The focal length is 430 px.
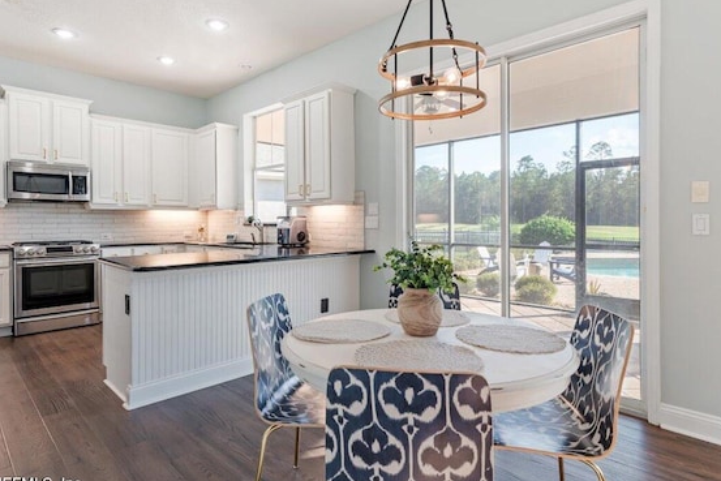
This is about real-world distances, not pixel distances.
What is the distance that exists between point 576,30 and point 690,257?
60.0 inches

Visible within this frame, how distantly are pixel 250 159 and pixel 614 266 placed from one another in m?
4.27

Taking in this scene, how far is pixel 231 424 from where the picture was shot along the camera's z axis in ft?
8.37

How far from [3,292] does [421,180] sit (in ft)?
14.1

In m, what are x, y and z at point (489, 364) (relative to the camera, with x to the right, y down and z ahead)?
(0.42, 0.40, 1.42)

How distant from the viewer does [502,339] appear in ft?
5.48

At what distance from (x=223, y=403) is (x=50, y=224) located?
3.82 m

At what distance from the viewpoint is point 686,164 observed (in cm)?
236

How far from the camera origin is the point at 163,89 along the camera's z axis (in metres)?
5.82

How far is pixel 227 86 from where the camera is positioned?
568 cm

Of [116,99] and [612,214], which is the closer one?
[612,214]

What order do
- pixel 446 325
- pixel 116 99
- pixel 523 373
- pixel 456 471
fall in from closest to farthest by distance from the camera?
pixel 456 471 < pixel 523 373 < pixel 446 325 < pixel 116 99

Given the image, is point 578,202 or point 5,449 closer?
point 5,449

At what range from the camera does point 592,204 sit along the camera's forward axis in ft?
9.14

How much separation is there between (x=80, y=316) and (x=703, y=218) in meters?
5.60

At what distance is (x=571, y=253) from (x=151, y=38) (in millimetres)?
4222

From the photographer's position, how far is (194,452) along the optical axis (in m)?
2.23

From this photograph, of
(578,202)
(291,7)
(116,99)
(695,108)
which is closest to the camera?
(695,108)

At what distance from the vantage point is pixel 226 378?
10.7 feet

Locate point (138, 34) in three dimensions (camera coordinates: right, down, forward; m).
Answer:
(-2.13, -1.99, 4.07)

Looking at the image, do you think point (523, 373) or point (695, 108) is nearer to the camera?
point (523, 373)

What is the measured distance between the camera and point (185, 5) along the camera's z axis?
11.5 ft

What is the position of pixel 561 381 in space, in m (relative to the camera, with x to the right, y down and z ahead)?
(0.62, 0.43, 1.35)
